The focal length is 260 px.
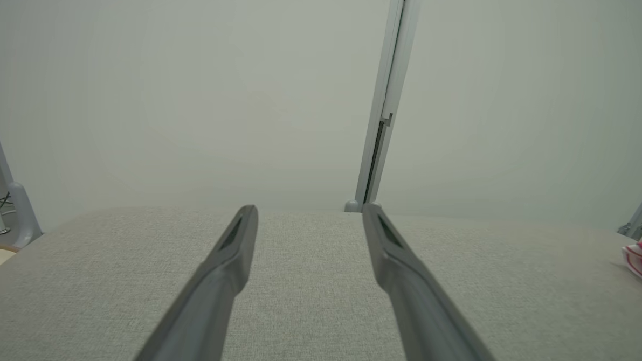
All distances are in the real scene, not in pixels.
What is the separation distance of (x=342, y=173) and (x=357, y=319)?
1.765 feet

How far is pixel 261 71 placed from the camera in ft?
2.086

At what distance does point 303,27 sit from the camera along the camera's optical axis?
61.1 centimetres

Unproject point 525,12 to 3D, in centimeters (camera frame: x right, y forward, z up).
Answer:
(49.6, 63.9, 40.9)

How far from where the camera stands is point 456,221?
47.5 cm

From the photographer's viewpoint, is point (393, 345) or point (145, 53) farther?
point (145, 53)

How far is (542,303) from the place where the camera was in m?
0.283

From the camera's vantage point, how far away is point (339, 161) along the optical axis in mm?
741

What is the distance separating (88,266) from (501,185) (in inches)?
38.59

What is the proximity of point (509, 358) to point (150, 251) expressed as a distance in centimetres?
38.3

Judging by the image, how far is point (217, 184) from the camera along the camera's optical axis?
72.8 centimetres

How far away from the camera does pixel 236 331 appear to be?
0.216m

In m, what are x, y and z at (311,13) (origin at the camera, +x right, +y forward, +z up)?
(-0.020, 0.602, 0.374)

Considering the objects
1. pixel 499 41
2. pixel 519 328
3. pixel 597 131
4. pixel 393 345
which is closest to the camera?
pixel 393 345

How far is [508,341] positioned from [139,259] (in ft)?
1.272

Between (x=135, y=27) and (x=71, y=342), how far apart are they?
0.638 metres

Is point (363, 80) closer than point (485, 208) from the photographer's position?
Yes

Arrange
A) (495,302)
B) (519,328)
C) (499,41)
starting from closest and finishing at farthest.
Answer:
(519,328) → (495,302) → (499,41)

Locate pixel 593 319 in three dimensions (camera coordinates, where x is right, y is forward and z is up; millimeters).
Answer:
(300, 270, -152)

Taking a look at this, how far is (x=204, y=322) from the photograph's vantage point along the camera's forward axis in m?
0.060

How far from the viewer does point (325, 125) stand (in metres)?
0.699

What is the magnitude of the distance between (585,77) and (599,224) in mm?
552

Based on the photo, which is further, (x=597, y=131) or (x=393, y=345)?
(x=597, y=131)
